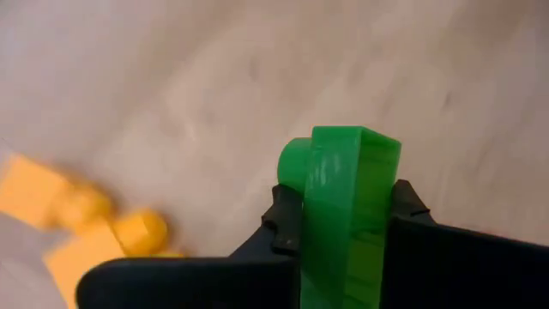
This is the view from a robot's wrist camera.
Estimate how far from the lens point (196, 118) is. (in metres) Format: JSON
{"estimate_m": 0.200}
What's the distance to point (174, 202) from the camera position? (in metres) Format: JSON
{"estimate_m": 0.188}
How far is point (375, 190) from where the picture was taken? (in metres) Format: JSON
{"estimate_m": 0.094}
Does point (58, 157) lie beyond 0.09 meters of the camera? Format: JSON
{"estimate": true}
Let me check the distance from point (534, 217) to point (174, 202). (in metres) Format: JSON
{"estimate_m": 0.257}
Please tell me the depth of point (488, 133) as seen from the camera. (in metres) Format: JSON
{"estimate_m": 0.210}
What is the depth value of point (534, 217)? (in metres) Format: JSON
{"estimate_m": 0.199}
